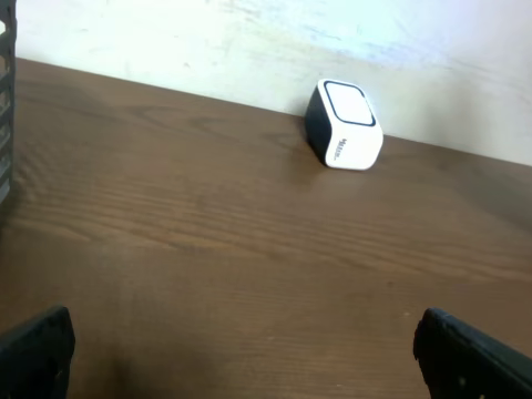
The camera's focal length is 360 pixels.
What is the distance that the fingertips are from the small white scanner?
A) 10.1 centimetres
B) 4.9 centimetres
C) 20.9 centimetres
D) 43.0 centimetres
D) 43.0 centimetres
